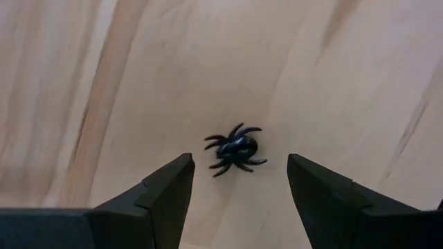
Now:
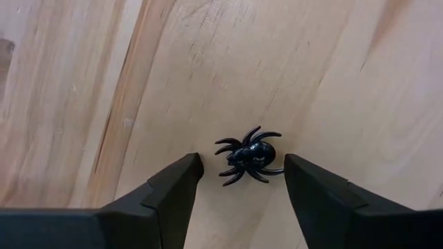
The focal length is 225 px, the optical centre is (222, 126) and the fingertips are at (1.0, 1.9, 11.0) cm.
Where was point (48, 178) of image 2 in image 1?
[28, 167]
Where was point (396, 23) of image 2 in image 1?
[344, 24]
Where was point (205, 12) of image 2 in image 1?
[174, 14]
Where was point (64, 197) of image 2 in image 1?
[43, 185]
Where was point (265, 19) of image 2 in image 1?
[228, 20]
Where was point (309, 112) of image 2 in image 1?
[271, 104]
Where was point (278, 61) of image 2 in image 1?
[241, 58]
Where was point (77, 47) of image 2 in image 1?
[56, 44]
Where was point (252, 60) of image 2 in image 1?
[217, 57]
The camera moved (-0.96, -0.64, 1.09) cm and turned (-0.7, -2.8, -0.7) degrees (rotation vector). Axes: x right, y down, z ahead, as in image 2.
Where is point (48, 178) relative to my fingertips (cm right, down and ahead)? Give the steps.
Same point in image 1: (28, 167)
Lens distortion: small
Corrected for the turn = (28, 167) rotated by (0.7, 2.8, 0.7) degrees = (46, 160)
Shift in y = 160 - 178 = -18 px
Pixels from centre = 160 - 126 = 34 px
Depth = (focal length × move down - pixels from centre × move ahead) / shift = (225 × (-0.64) - 34 × 1.09) / (-18) = (-144 - 37.06) / (-18) = -181.06 / (-18) = 10.1 cm
Right of the camera ≈ -8.0 cm
Down from the camera ≈ 2.4 cm
From the fingertips = (right, down, depth) - fingertips = (-8.0, 2.4, 10.1) - (1.0, 1.9, 11.0) = (-9.0, 0.5, -0.9) cm
Between the fingers? no
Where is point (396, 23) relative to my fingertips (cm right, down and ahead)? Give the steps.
Same point in image 1: (344, 24)
Lens distortion: small
Corrected for the turn = (344, 24) rotated by (0.7, 2.8, 0.7) degrees = (361, 19)
Shift in x = 361 - 396 = -35 px
Pixels from centre = 361 - 222 = 139 px
Depth = (focal length × move right - pixels from centre × move ahead) / shift = (225 × (-0.96) - 139 × 1.09) / (-35) = (-216 - 151.51) / (-35) = -367.51 / (-35) = 10.5 cm
Right of the camera = (x - centre x) × depth / focal length = (396 - 222) × 10.5 / 225 = 8.1 cm
Down from the camera = (y - centre y) × depth / focal length = (23 - 126) × 10.5 / 225 = -4.8 cm
From the fingertips = (right, down, depth) - fingertips = (8.1, -4.8, 10.5) - (1.0, 1.9, 11.0) = (7.1, -6.7, -0.5) cm
Between the fingers? no
